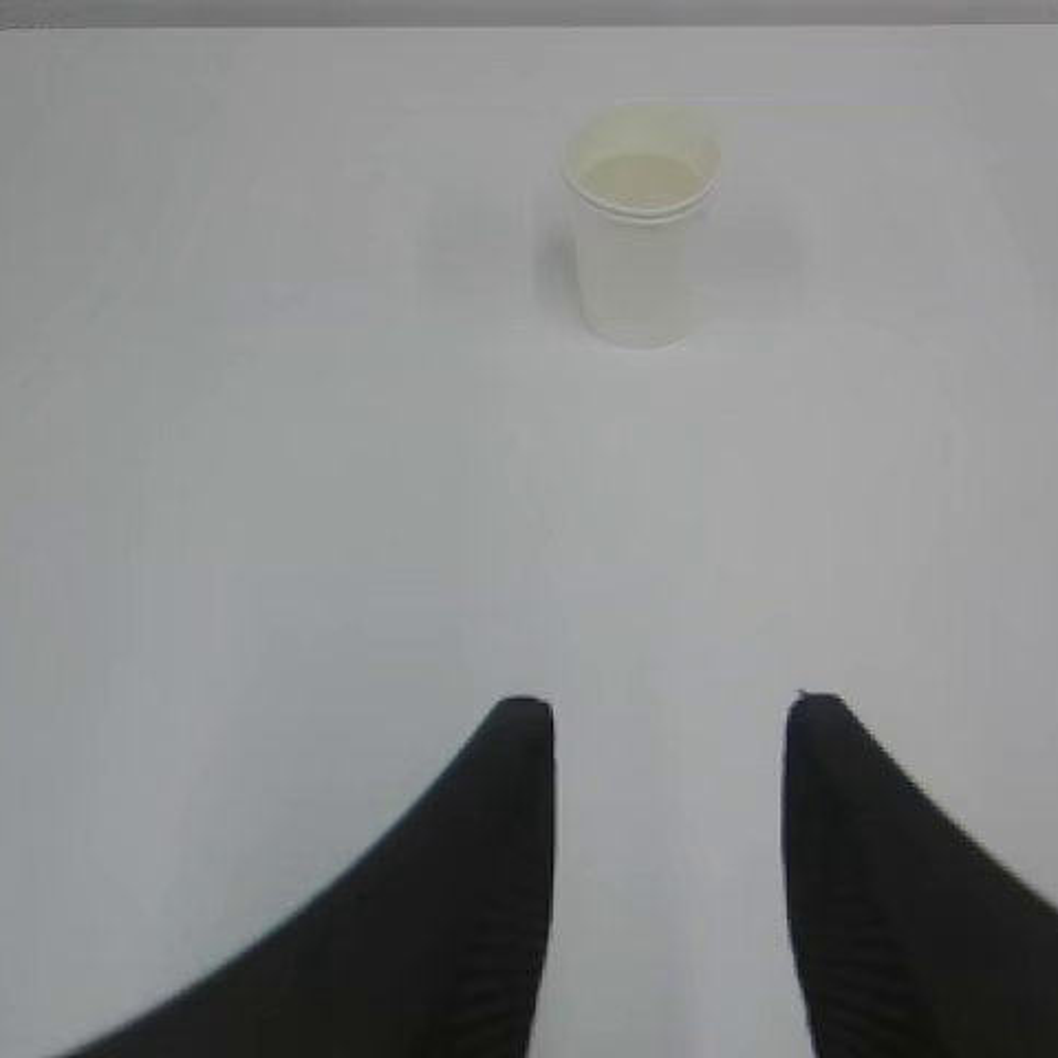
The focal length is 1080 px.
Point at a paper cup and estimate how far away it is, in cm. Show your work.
Location: (642, 164)
Endpoints: (613, 342), (649, 104)
Apparent size = √((649 − 613)² + (342 − 104)²) = 241 px
Real size ≈ 10.1 cm
Distance from the camera = focal length × real size / apparent size = 1080 × 10.1 / 241 = 45.3 cm
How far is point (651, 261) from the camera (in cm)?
44.0
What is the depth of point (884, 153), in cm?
58.9
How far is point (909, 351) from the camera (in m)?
0.498
